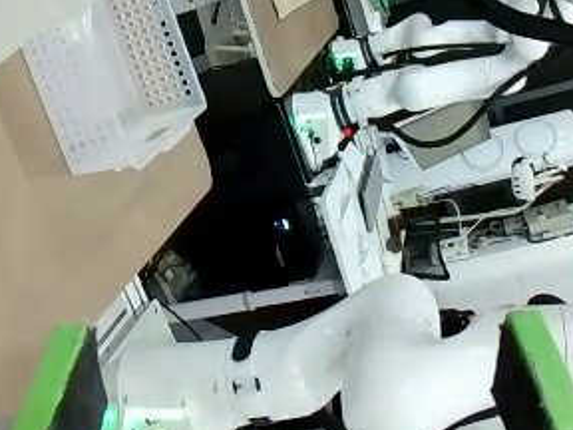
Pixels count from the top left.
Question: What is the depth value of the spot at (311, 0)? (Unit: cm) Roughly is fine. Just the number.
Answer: 243

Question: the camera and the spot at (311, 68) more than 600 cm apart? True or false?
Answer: false

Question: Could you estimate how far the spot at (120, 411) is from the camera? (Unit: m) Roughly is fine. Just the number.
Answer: 0.85

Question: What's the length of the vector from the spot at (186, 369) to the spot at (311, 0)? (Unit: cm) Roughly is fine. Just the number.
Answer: 184

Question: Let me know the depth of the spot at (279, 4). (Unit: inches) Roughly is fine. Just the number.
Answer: 79

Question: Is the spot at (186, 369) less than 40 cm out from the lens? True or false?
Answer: false

